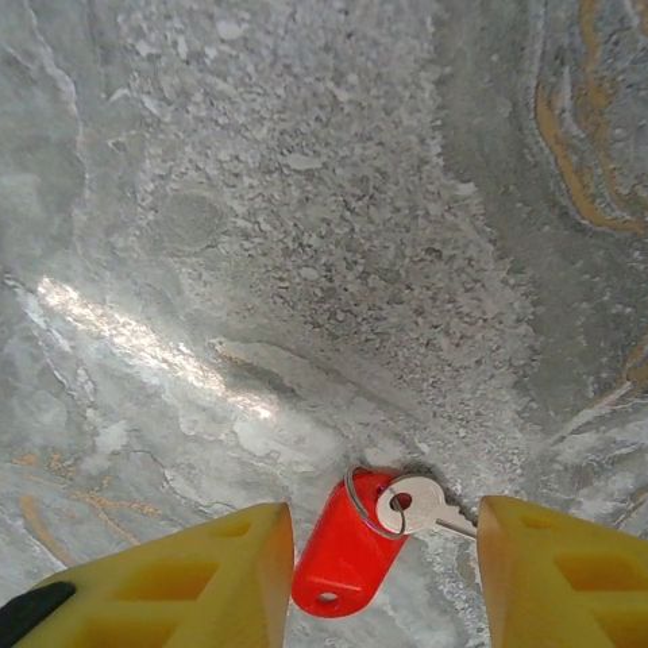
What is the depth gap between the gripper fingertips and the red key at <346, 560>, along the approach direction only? ~0.02m.
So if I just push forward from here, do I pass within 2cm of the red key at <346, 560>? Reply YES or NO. NO.
